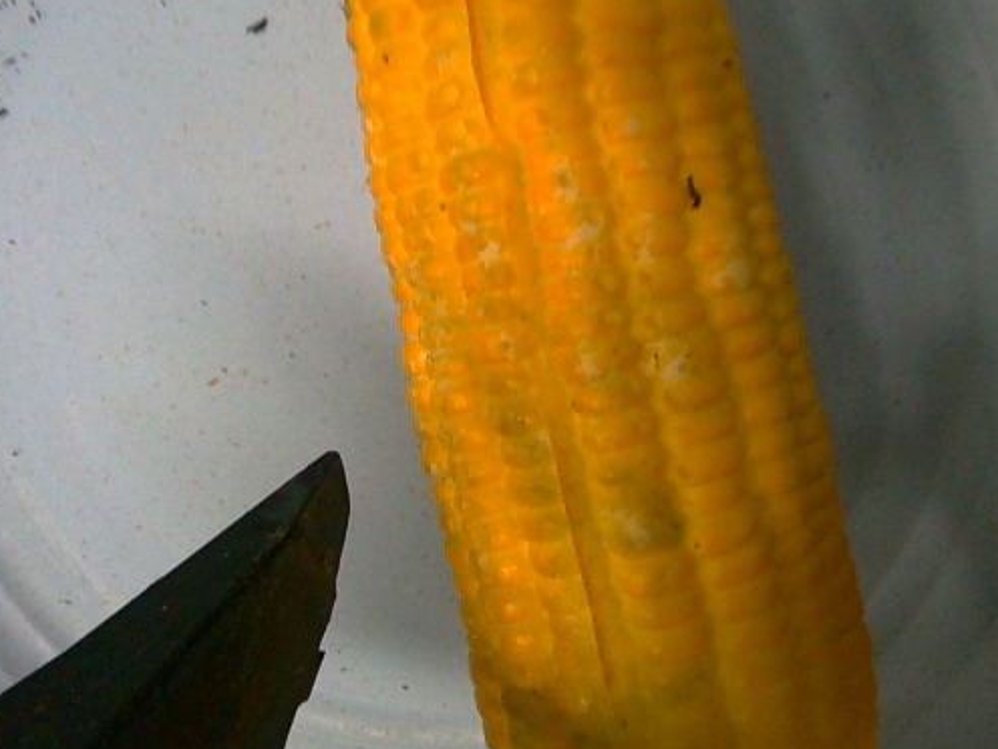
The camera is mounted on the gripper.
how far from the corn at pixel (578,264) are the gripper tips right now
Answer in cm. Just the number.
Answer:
3.4
